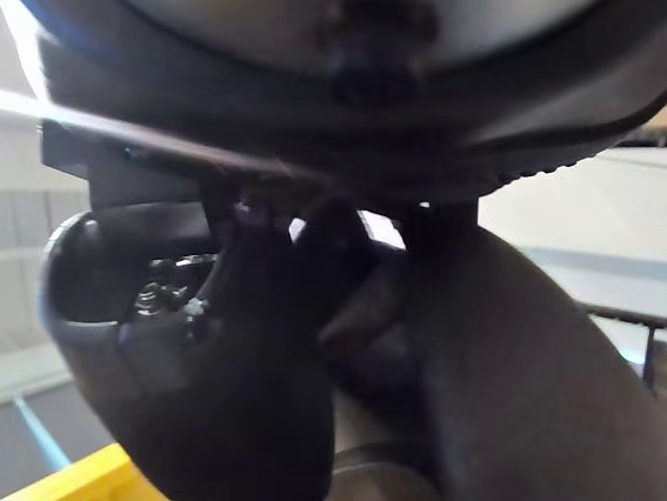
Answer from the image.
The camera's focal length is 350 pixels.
Query: What depth does the camera see the spot at pixel [128, 186] at in inches? Number only.
Result: 2.6
Query: Tell me how far into the scene the spot at pixel [555, 145] sits, measured from the camera. Measure in inches. Number only.
Result: 2.5
Query: Check whether the distance from the camera to the spot at pixel [469, 389] is below 3 in. Yes or no?
Result: yes
Query: What's the 3D distance the spot at pixel [469, 389] to the spot at pixel [157, 369] in inches? Number only.
Result: 2.1
Query: what depth is the spot at pixel [612, 459] at
Measure in inches. Number only.
Result: 2.2
